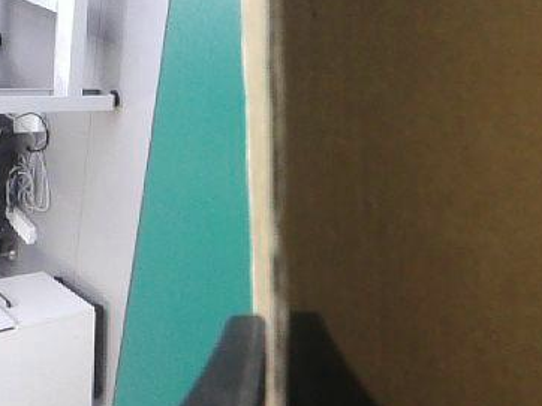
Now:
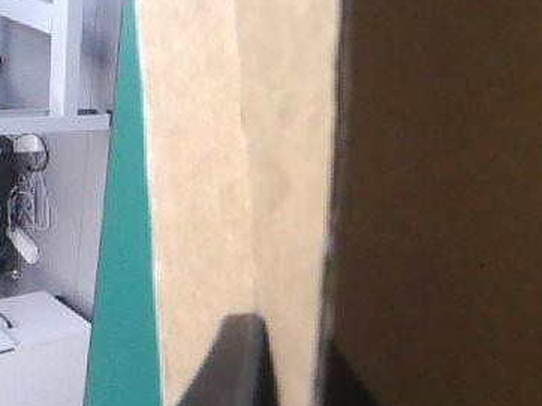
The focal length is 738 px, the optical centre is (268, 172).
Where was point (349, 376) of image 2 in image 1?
on the gripper
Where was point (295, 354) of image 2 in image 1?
moved
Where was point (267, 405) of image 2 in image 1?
on the gripper
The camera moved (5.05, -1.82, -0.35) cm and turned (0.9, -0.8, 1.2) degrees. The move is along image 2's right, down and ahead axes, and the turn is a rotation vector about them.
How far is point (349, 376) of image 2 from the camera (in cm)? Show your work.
Same point in image 1: it moves with the camera, so can't triangulate
Estimated depth ≈ 9.4 cm
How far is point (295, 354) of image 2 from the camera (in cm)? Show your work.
Same point in image 1: it moved, so can't triangulate
Estimated depth ≈ 9.9 cm
